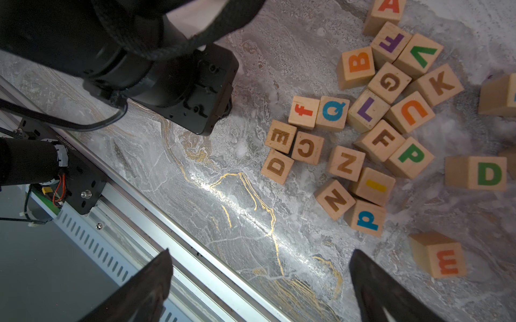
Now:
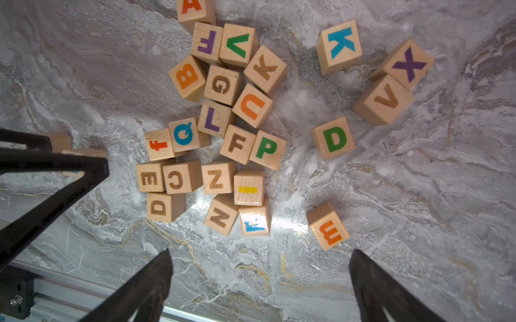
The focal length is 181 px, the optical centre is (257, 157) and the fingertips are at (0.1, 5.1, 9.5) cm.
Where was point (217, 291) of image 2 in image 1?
[282, 272]
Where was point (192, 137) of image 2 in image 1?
[340, 117]
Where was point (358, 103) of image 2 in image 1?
[506, 153]
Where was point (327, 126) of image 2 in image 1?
[485, 159]
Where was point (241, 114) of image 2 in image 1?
[398, 115]
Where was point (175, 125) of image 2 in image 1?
[327, 100]
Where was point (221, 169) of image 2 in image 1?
[356, 156]
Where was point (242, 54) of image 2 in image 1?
[422, 64]
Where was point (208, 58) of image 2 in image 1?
[385, 56]
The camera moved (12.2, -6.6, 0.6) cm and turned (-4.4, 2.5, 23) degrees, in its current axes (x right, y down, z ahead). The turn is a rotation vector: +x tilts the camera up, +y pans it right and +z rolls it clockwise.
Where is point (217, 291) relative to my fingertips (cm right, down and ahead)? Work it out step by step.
Same point in image 1: (282, 272)
Lens distortion: small
Without the rotation = (282, 272) rotated by (4.4, -2.5, -23) degrees = (311, 237)
Shift in x = 311 - 217 = 94 px
Pixels from centre = 311 - 257 = 54 px
Depth = (focal length * move right - pixels from centre * move ahead) / shift = (181 * 12.2 - 54 * 0.6) / 94 = (2208.2 - 32.4) / 94 = 2175.8 / 94 = 23.1 cm
Right of the camera: about -5.2 cm
Down from the camera: about 15.9 cm
From the fingertips = (right, down, depth) - fingertips = (-5.2, 15.9, 23.1) - (0.1, 5.1, 9.5) = (-5.3, 10.8, 13.6) cm
Between the fingers? no
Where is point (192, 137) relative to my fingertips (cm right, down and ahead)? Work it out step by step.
Same point in image 1: (340, 117)
Lens distortion: small
Without the rotation = (340, 117) rotated by (4.4, -2.5, -23) degrees = (308, 75)
Shift in x = 308 - 192 = 116 px
Pixels from centre = 308 - 257 = 51 px
Depth = (focal length * move right - pixels from centre * move ahead) / shift = (181 * 12.2 - 51 * 0.6) / 116 = (2208.2 - 30.6) / 116 = 2177.6 / 116 = 18.8 cm
Right of the camera = (x - centre x) * depth / focal length = (192 - 257) * 18.8 / 181 = -6.8 cm
Down from the camera = (y - centre y) * depth / focal length = (137 - 157) * 18.8 / 181 = -2.1 cm
From the fingertips = (right, down, depth) - fingertips = (-6.8, -2.1, 18.8) - (0.1, 5.1, 9.5) = (-6.9, -7.2, 9.3) cm
Between the fingers? no
